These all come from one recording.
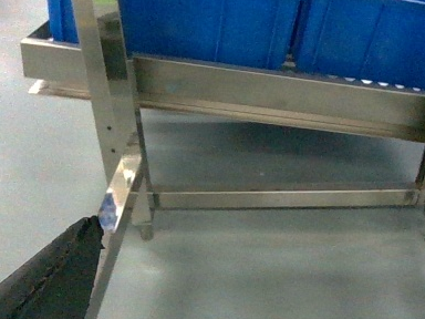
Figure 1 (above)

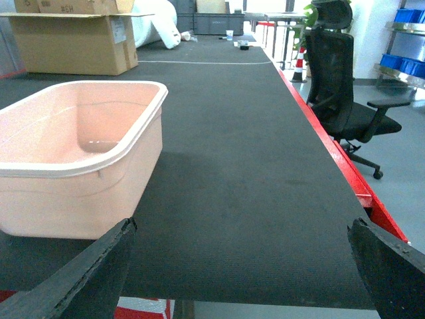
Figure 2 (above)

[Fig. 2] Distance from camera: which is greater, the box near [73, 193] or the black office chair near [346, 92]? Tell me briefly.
The black office chair is deeper.
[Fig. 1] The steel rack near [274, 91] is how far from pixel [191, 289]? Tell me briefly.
~39.2 cm
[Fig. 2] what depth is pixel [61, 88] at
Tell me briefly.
About 52.6 cm from the camera.
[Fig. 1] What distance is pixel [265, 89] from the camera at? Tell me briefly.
I'd say 82.8 cm.
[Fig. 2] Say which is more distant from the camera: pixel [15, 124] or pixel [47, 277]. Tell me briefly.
Pixel [15, 124] is the farther one.
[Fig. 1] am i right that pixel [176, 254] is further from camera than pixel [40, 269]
Yep.
